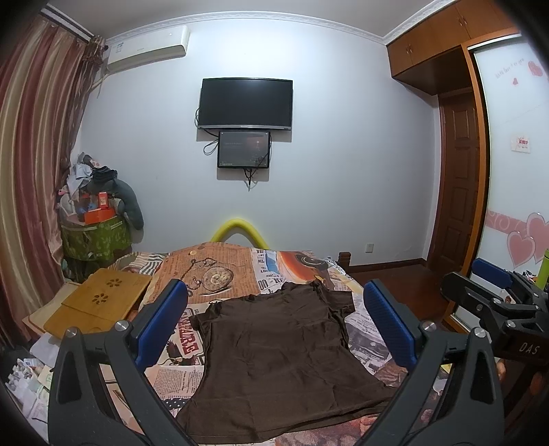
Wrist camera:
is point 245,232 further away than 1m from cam Yes
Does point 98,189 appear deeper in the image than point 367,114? No
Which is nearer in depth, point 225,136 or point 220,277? Point 220,277 is closer to the camera.
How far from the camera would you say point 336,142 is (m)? The depth is 1.69m.
